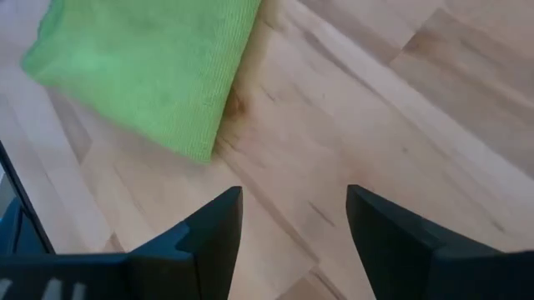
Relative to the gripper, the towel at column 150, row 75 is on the left.
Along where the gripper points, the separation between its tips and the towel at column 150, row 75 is 9.3 cm.
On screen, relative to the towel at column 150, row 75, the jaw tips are lower.
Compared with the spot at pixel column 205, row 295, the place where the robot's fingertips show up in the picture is higher.
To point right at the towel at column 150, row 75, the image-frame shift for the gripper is up.
